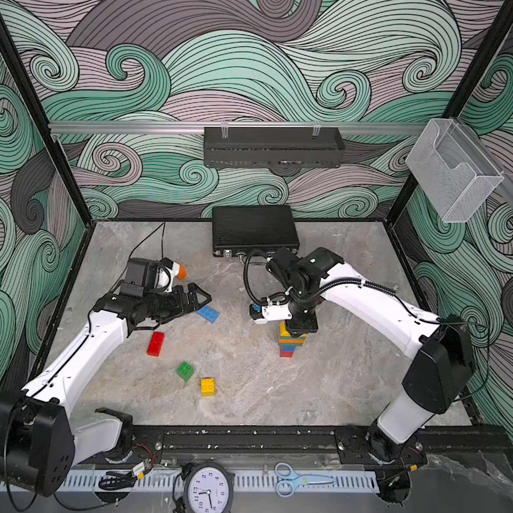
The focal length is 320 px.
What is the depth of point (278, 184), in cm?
116.9
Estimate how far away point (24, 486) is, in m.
0.40
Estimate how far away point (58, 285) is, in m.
1.08
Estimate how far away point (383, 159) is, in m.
1.09
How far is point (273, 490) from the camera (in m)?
0.70
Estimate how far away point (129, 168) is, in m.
1.11
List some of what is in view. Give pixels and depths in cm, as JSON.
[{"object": "yellow square lego brick", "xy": [207, 385], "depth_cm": 80.7}, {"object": "red long lego brick", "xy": [157, 339], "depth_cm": 90.9}, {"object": "black hard case", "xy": [235, 230], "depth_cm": 113.4}, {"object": "black base rail", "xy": [306, 437], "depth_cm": 76.9}, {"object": "white perforated cable strip", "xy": [258, 481], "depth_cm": 71.1}, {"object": "white analog clock", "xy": [209, 487], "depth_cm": 67.9}]
